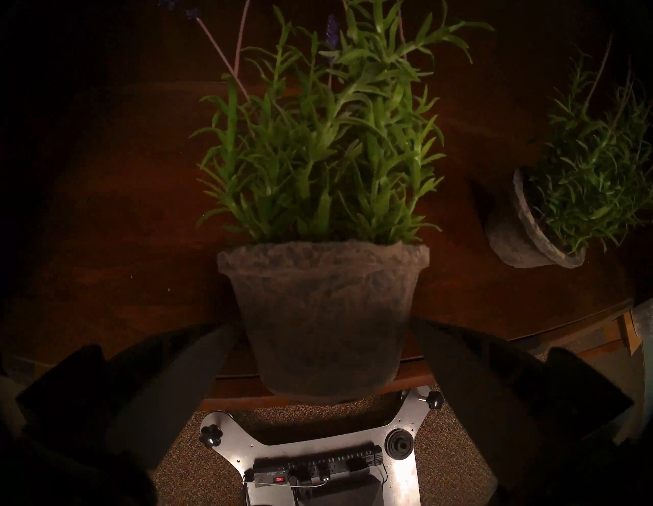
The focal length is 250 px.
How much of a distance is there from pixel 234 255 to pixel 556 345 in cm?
31.3

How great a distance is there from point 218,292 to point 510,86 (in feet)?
1.322

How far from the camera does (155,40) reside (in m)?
0.184

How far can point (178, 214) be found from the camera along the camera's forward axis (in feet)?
0.554

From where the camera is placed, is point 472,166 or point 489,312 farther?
point 472,166

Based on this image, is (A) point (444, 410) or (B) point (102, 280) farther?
(A) point (444, 410)

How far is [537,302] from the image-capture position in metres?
0.212

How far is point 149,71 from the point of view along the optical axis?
8.38 inches

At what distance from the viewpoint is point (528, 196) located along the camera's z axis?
0.588 ft

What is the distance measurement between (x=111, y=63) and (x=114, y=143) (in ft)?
0.362

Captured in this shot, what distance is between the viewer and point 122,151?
18.2 cm

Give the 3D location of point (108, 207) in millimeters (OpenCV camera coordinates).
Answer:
(-160, -34, 158)

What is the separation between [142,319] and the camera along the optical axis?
136 millimetres

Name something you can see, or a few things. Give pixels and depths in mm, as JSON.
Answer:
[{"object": "grey stone-look pot", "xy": [321, 318], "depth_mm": 75}]

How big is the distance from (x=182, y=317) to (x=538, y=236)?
25.4 centimetres

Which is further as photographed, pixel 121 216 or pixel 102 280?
pixel 121 216

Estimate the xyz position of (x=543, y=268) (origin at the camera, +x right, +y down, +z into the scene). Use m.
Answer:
(0.232, 0.016, 0.233)

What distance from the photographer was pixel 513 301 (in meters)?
0.205
